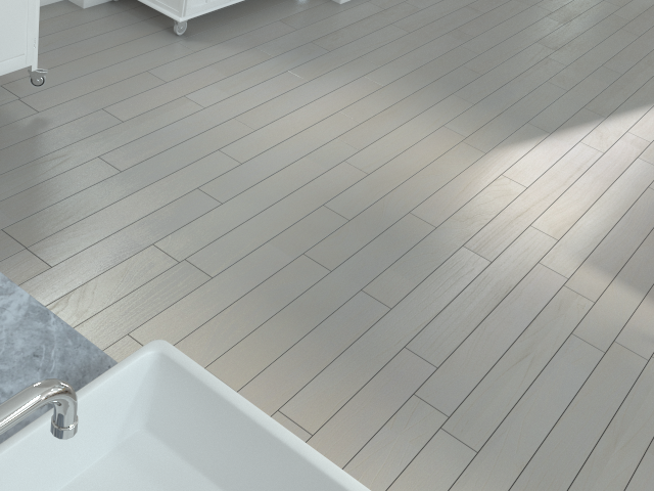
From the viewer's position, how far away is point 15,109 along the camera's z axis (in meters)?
3.69

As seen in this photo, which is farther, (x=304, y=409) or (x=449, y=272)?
(x=449, y=272)

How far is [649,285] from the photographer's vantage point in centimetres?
370

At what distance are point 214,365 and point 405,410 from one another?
0.61 metres

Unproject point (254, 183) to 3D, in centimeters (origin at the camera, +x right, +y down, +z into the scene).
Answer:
(-29, -25, 365)

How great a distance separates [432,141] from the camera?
4246 millimetres

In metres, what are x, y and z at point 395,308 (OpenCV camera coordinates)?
(0.24, 0.22, 3.24)

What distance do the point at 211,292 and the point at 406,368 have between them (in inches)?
27.5

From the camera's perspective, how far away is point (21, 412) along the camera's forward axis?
69 cm

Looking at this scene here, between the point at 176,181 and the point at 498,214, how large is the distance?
4.47ft

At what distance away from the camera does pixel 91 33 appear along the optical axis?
4.38 m

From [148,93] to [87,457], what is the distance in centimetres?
288

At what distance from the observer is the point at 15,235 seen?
3.08 meters

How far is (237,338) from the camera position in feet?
9.64

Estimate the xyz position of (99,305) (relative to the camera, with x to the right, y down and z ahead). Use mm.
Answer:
(-739, 195, 2909)

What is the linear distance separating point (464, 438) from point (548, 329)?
0.69 meters

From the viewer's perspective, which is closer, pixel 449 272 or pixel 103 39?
pixel 449 272

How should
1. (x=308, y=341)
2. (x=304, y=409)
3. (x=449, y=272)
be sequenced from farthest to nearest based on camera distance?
(x=449, y=272) → (x=308, y=341) → (x=304, y=409)

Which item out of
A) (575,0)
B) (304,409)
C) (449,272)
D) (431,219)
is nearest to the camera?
(304,409)

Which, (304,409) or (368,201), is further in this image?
(368,201)

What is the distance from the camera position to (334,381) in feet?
9.48

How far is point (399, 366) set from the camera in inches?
118

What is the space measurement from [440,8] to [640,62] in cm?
123
